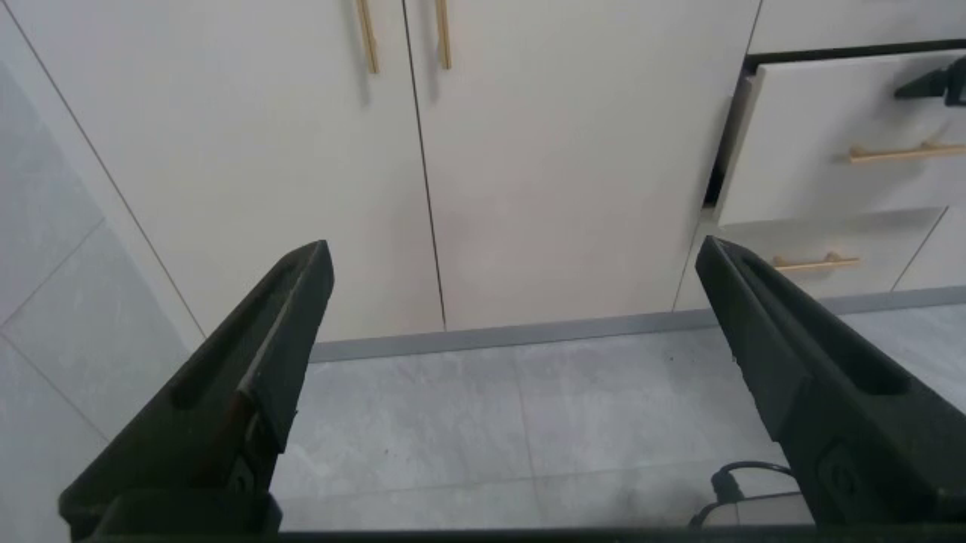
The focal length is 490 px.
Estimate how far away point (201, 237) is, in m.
0.69
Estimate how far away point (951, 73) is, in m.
0.63
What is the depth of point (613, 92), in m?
0.62
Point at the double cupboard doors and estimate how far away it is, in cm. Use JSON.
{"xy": [453, 151], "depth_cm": 65.2}
